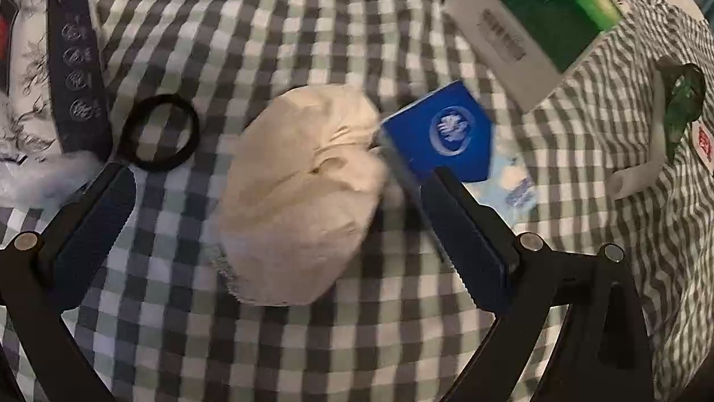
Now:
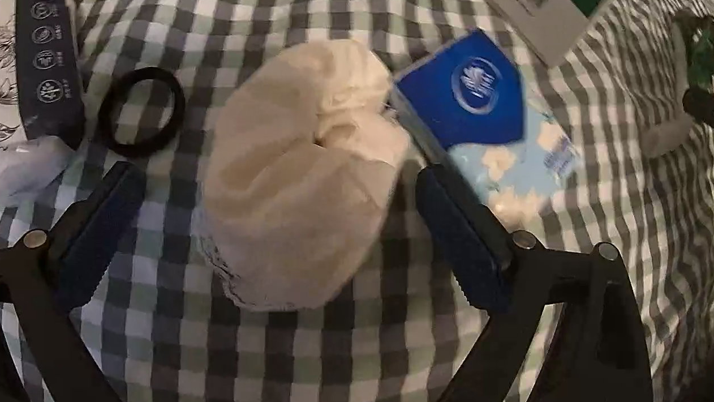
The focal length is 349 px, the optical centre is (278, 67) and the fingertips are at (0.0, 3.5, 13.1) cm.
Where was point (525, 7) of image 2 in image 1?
[506, 59]
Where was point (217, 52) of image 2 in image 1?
[229, 84]
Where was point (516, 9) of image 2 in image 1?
[498, 59]
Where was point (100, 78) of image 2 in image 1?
[123, 100]
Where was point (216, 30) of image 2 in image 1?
[229, 63]
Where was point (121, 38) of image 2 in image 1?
[144, 65]
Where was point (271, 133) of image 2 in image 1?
[275, 161]
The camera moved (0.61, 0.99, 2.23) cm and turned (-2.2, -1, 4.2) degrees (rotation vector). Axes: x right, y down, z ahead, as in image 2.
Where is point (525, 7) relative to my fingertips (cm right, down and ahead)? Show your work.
Same point in image 1: (506, 59)
Lens distortion: too large to triangulate
Depth by eye ≈ 14.6 cm
Right of the camera ≈ 12.8 cm
Down from the camera ≈ -3.2 cm
Offset = (right, down, depth) - fingertips = (12.8, -3.2, 14.6) - (0.0, 3.5, 13.1) = (12.8, -6.7, 1.5) cm
Would the fingertips close on that exact spot? no
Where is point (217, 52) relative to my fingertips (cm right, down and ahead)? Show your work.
Same point in image 1: (229, 84)
Lens distortion: small
Corrected for the turn = (229, 84) rotated by (2.2, 1, -4.2) degrees = (236, 74)
Disparity in y = 74 - 52 = 22 px
Pixels from centre = 74 - 67 = 7 px
Depth = (focal length · move down - pixels from centre · move ahead) / disparity = (349 · 0.99 - 7 · 2.23) / 22 = (345.51 - 15.61) / 22 = 329.9 / 22 = 15.0 cm
Right of the camera = (x - centre x) · depth / focal length = (217 - 278) · 15.0 / 349 = -2.6 cm
Down from the camera = (y - centre y) · depth / focal length = (52 - 67) · 15.0 / 349 = -0.6 cm
Offset = (right, down, depth) - fingertips = (-2.6, -0.6, 15.0) - (0.0, 3.5, 13.1) = (-2.6, -4.1, 1.9) cm
Would the fingertips close on that exact spot? no
